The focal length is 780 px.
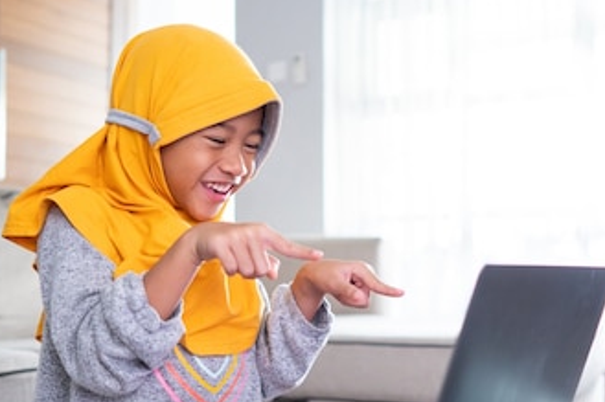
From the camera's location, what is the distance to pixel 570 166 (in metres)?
2.80

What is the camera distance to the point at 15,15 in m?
3.76

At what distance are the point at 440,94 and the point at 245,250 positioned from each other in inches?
101

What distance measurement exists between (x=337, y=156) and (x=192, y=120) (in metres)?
2.55

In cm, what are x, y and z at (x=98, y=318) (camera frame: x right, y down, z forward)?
(-19, 11, 74)

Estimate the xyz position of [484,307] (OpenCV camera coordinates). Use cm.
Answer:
(11, 6, 46)

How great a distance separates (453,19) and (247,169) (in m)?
2.39

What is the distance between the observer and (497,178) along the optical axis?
2949mm

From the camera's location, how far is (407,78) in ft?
10.5

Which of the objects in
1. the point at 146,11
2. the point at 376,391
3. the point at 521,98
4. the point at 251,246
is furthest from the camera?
the point at 146,11

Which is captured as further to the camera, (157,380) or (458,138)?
(458,138)

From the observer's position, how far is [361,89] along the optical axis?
3.34 meters

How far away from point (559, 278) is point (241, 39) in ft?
11.1

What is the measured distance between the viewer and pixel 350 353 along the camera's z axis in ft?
6.06

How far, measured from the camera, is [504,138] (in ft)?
9.67

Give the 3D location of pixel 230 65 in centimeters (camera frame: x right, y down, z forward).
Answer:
(-8, -16, 93)

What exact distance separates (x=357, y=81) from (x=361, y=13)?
0.29 meters

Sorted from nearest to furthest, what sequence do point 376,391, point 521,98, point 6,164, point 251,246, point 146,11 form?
point 251,246, point 376,391, point 521,98, point 6,164, point 146,11

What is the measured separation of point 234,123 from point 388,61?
8.02 ft

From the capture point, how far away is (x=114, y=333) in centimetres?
72

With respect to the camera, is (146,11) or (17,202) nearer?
(17,202)

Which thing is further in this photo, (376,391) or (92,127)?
(92,127)

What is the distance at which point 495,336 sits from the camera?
476 millimetres
